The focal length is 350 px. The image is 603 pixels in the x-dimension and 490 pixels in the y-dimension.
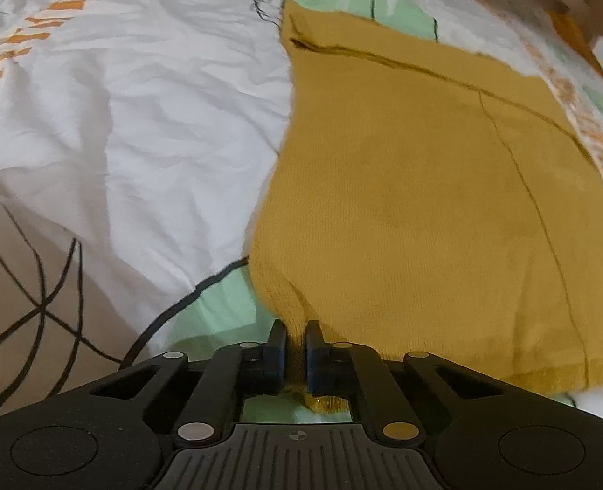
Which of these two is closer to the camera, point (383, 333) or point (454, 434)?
point (454, 434)

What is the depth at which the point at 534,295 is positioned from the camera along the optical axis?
7.25 inches

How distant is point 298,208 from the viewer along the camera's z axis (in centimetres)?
18.5

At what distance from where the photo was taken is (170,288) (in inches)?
6.04

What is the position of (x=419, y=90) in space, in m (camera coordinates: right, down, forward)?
(0.113, -0.148, 0.296)

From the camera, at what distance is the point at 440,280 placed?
0.178 meters

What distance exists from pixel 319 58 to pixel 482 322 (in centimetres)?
26.1

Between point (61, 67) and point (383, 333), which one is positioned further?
point (61, 67)

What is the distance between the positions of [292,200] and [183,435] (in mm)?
145

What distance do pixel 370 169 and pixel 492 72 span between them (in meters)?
0.328

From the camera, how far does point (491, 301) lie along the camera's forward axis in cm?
17.7

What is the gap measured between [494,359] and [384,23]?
471 mm

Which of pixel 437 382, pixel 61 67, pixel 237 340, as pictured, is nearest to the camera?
pixel 437 382

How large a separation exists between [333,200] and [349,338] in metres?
0.077

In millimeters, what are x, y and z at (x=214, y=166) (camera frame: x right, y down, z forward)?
(-51, -47, 198)

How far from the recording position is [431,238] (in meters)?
0.191

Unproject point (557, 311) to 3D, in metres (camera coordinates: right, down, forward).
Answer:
(0.168, 0.043, 0.180)

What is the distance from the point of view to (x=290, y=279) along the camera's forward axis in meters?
0.165

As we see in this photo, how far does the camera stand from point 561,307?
0.181 m

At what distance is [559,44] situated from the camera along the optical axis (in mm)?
710

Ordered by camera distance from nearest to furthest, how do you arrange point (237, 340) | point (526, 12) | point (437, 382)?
point (437, 382) → point (237, 340) → point (526, 12)

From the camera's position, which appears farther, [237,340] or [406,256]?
[406,256]

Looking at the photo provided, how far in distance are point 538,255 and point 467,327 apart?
3.58 inches
